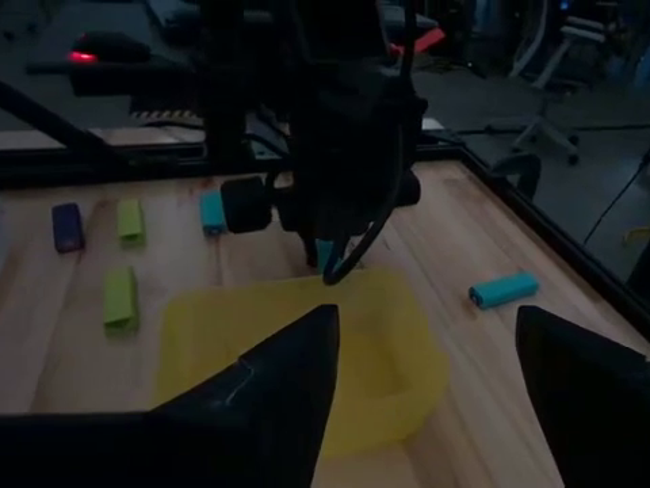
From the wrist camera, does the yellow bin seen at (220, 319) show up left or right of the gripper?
left
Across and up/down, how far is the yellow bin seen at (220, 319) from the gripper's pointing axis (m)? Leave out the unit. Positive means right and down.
-0.14, 0.12
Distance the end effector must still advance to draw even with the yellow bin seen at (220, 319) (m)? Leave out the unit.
0.21
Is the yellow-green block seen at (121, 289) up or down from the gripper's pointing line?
down
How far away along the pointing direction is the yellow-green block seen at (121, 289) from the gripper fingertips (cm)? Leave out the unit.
26
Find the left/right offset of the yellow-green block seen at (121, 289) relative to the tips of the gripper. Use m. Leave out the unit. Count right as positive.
-0.25
